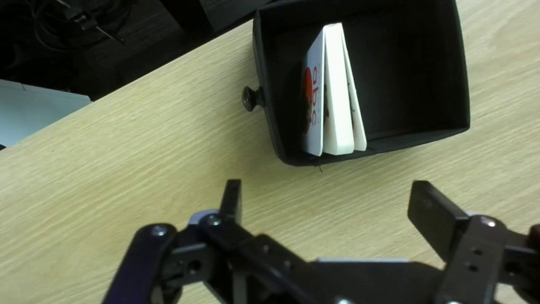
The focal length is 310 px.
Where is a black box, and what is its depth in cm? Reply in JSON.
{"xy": [403, 39], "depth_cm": 30.8}
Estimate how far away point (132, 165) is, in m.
0.323
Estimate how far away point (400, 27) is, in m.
0.307
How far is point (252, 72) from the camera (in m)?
0.318
